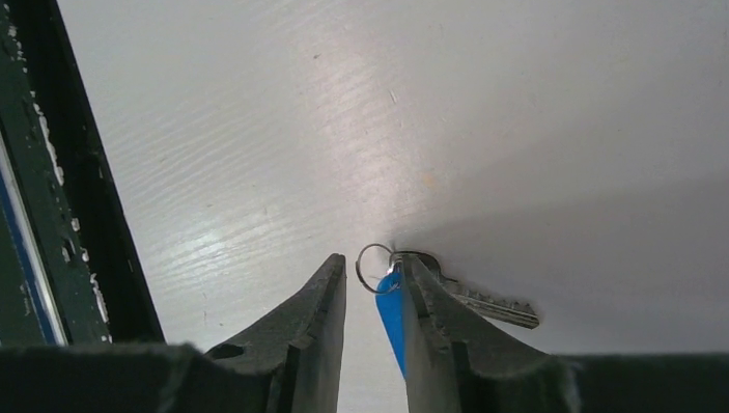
For this image, determine the depth of point <298, 43>. No need to be exact. Answer: 17 cm.
How much distance lies between point <99, 233> and point <497, 270>, point to point? No need to be exact. Answer: 22 cm.
Work out how far point <385, 247> is from the camera's viewpoint. No need to be exact. Answer: 16 cm.
